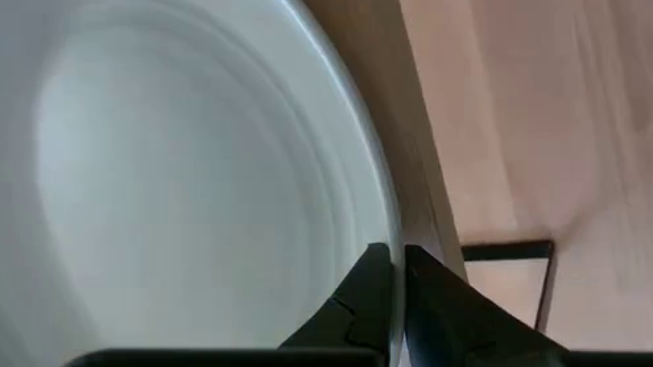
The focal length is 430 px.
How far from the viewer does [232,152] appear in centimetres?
13.1

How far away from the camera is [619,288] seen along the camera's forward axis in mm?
221

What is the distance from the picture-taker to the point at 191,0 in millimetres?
119

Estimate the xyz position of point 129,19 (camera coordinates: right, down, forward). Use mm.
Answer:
(-58, -49, 132)

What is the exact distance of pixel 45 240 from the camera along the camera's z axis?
17.3 cm

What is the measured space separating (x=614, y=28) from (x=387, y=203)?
0.17 meters

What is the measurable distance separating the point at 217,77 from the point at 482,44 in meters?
0.16

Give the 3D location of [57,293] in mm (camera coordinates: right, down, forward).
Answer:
(-105, 43, 175)

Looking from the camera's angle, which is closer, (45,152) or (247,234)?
(247,234)

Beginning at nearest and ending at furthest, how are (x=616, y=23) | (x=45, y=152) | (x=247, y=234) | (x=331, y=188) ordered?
1. (x=331, y=188)
2. (x=247, y=234)
3. (x=45, y=152)
4. (x=616, y=23)

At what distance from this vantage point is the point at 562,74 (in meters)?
0.20

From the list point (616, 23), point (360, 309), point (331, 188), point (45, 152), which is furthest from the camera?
point (616, 23)

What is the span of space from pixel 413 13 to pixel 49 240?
20.6cm

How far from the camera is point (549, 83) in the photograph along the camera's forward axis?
21.0cm

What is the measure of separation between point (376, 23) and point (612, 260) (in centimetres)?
20.2

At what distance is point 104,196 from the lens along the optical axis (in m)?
0.16

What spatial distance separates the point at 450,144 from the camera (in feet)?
0.82

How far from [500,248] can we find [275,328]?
168 mm

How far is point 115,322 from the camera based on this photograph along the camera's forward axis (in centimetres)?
16.9

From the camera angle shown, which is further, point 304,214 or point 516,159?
point 516,159

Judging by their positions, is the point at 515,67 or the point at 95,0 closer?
the point at 95,0

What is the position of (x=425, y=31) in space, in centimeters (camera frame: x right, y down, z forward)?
(5.6, -8.6, 23.7)

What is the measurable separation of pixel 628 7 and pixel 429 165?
0.15 meters
